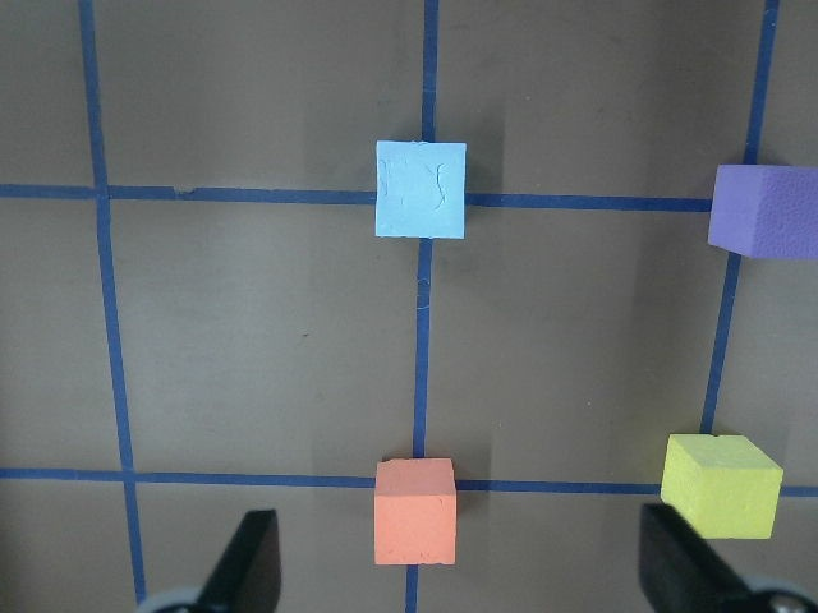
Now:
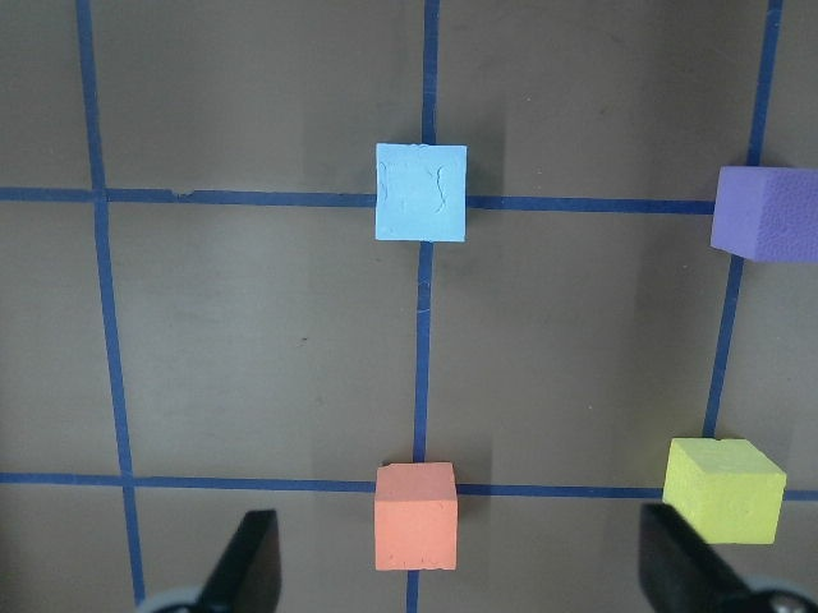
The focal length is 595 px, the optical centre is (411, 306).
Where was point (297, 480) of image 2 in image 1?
[297, 476]
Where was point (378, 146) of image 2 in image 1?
[379, 143]
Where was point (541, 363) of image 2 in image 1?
[539, 359]
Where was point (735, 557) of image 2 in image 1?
[733, 554]
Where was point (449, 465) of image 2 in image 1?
[448, 461]
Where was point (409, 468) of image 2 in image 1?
[409, 463]
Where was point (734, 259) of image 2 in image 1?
[731, 257]
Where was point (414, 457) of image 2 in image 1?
[414, 453]
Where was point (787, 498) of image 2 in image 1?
[785, 494]
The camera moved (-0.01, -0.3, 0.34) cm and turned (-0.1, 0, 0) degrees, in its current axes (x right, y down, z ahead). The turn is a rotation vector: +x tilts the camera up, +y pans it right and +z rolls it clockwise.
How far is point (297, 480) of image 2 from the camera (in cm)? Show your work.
Same point in image 1: (297, 476)
Lens distortion: small
Corrected for the turn = (297, 476) rotated by (0.1, 0, 0) degrees = (297, 475)
Shift in y = 475 - 480 = -5 px, too small to triangulate
Depth ≈ 50.0 cm
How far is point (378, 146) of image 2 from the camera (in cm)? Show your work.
Same point in image 1: (379, 143)
Lens distortion: small
Corrected for the turn = (379, 143) rotated by (0.1, 0, 0) degrees = (379, 142)
Shift in y = 142 - 146 = -4 px, too small to triangulate
Depth ≈ 37.8 cm
